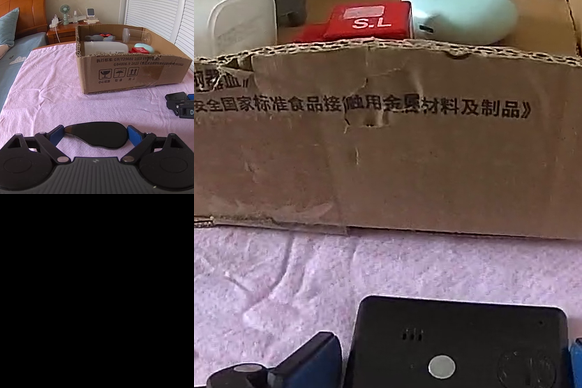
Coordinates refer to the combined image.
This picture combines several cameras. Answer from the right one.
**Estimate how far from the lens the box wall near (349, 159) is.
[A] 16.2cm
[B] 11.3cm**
A

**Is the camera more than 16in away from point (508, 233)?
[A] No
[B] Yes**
A

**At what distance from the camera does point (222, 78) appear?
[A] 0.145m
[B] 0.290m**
A

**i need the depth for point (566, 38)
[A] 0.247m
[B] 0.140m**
A

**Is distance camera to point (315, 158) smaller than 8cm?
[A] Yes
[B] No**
B

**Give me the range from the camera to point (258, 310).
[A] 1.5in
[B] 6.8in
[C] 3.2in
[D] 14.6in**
B

